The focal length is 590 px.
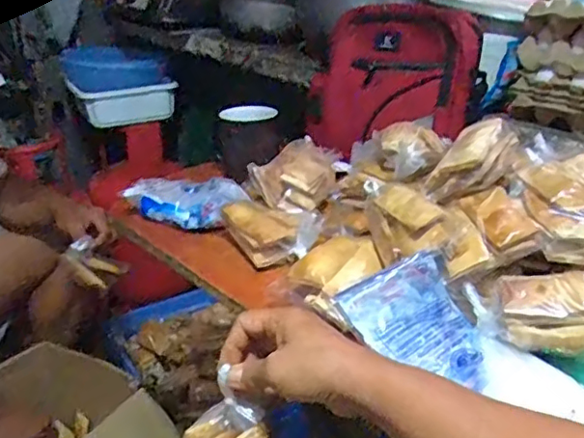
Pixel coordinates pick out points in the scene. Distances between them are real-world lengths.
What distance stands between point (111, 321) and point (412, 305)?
1.09 m

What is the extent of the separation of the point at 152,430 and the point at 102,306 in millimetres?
471

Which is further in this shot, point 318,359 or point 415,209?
point 415,209

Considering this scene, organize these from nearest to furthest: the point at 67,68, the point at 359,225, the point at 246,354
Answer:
the point at 246,354
the point at 359,225
the point at 67,68

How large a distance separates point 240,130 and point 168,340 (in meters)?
0.82

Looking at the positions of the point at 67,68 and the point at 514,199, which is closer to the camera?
the point at 514,199

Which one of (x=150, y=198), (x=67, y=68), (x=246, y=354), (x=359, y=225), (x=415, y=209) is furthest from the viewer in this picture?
(x=67, y=68)

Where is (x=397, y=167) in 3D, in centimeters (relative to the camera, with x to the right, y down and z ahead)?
(10.5, -5.1, 58.6)

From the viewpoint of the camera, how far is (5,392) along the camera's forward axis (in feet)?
3.61

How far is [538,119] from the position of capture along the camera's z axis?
0.75 m

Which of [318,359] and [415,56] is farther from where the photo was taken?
[415,56]

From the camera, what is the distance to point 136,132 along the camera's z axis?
152.9cm

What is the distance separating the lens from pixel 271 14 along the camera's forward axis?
50.69 inches

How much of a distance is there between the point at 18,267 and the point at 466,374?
109.9 centimetres

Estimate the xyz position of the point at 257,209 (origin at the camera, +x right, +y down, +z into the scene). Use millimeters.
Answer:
(-38, -10, 661)

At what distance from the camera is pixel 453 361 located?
0.46 metres

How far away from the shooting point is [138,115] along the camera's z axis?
1.50 metres

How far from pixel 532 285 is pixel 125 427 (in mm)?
786

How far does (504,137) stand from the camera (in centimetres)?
57.7

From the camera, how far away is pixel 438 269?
1.639 ft

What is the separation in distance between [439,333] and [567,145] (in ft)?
1.14

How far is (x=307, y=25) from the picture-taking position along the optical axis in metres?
1.12

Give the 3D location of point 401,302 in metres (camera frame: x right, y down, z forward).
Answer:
(0.094, 0.072, 0.506)
